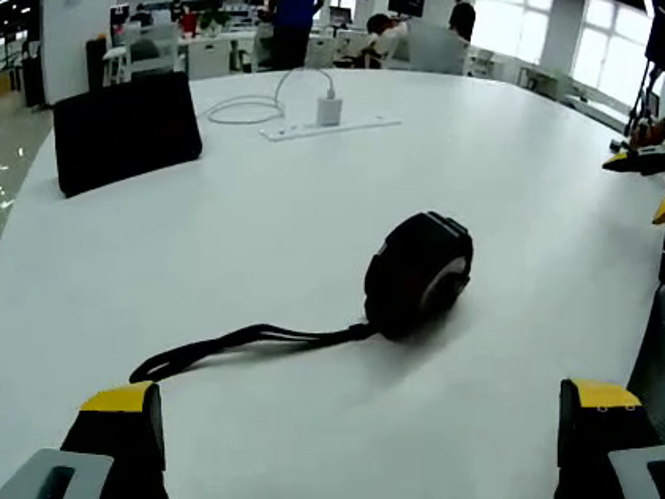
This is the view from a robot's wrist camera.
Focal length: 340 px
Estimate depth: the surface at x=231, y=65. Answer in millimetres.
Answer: 2843 mm
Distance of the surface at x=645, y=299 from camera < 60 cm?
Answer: yes
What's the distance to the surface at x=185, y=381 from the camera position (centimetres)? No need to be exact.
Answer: 21 cm
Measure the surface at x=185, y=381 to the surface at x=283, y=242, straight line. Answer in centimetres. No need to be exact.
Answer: 17 cm
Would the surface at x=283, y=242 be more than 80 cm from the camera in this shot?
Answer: no
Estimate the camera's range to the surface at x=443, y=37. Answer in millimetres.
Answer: 1506 mm
